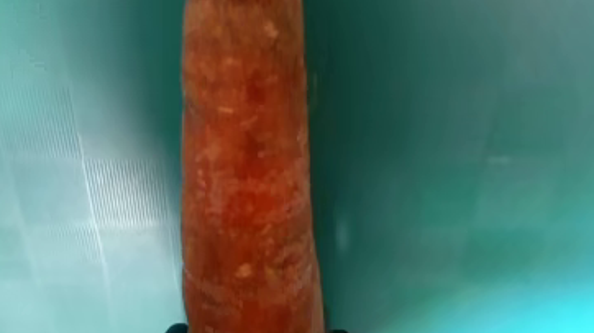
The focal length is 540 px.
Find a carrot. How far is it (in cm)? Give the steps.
Location: (251, 269)
Edges: (183, 170), (309, 161)
Apparent span = sqrt((309 - 183)**2 + (170 - 161)**2) = 126 px
Physical span ~ 1.7 cm
Depth = focal length * physical span / apparent span = 540 * 1.7 / 126 = 7.3 cm
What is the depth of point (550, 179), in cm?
8.5
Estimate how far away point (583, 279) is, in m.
0.095
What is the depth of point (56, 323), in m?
0.102
